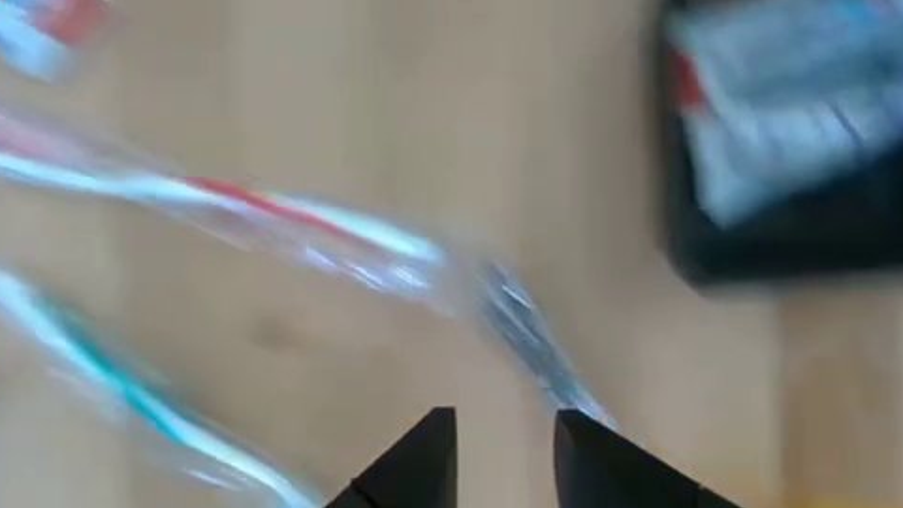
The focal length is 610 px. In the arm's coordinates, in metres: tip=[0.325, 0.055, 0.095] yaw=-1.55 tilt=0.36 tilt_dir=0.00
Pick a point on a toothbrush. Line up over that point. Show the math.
Toothbrush: pixel (32, 309)
Spot straight below the gripper: (482, 383)
Offset right in the image ~ -0.155 m
Offset up in the image ~ 0.024 m
Image right, in the arm's axes = (cos(yaw), sin(yaw)) = (cos(-1.55), sin(-1.55)) = (0.021, -1.000)
Image up, in the arm's axes = (-sin(yaw), cos(yaw)) = (1.000, 0.021)
Move = offset right * image right + offset up * image up = -0.155 * (0.021, -1.000) + 0.024 * (1.000, 0.021) = (0.021, 0.156) m
New position = tip + move = (0.325, 0.055) + (0.021, 0.156) = (0.346, 0.211) m
Length of the move = sqrt(0.021**2 + 0.156**2) = 0.157 m
Already lined up (within 0.02 m)? 0.157 >= 0.02, so no
